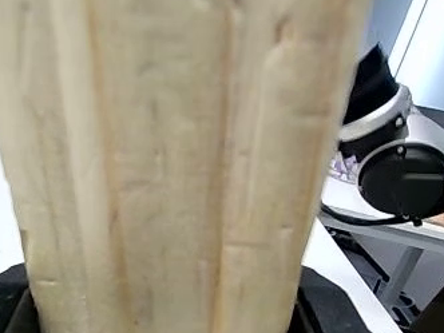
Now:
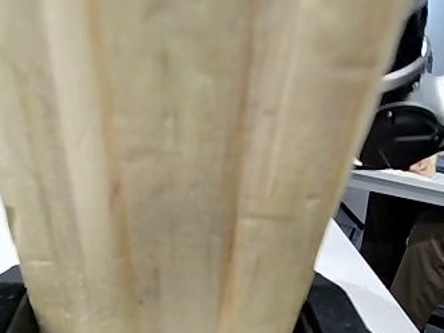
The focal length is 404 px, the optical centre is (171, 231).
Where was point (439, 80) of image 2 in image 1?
out of view
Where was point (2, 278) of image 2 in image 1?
on the gripper
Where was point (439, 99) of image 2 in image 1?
out of view
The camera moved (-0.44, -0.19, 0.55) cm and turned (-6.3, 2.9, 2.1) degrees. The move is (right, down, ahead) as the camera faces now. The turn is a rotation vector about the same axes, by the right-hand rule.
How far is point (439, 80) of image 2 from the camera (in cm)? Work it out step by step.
Same point in image 1: out of view, so can't triangulate
Depth by eye ≈ 31.4 cm
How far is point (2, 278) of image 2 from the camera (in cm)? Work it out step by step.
Same point in image 1: it moves with the camera, so can't triangulate
Depth by eye ≈ 7.4 cm
